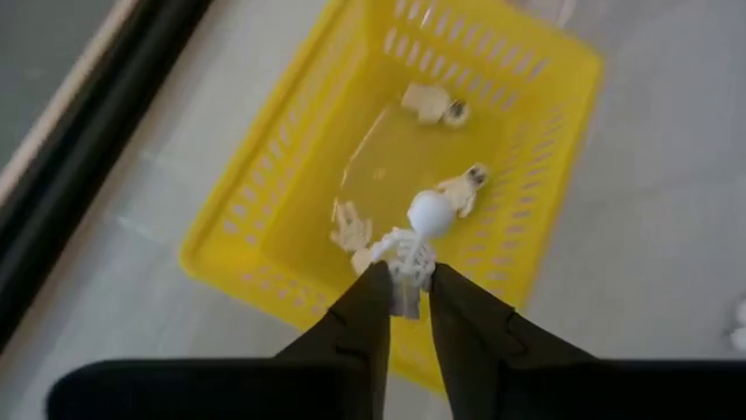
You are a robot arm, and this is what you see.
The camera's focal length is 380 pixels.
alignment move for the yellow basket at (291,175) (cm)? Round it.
left 5 centimetres, up 1 centimetre
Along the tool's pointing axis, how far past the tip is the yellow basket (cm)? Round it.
about 7 centimetres
